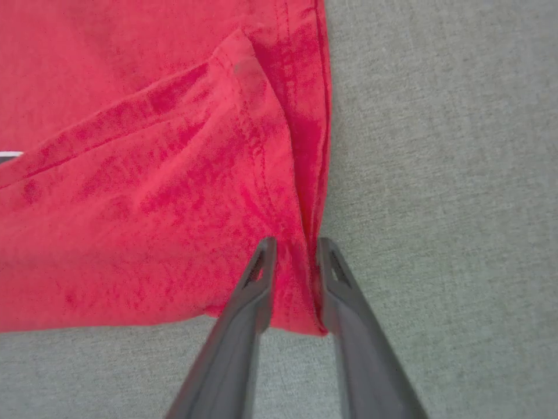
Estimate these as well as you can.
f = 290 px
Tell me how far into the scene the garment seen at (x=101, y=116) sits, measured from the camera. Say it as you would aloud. five inches
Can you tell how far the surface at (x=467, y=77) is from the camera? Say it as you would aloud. five inches
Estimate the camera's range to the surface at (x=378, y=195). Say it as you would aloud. five inches
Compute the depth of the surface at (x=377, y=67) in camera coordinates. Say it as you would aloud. five inches
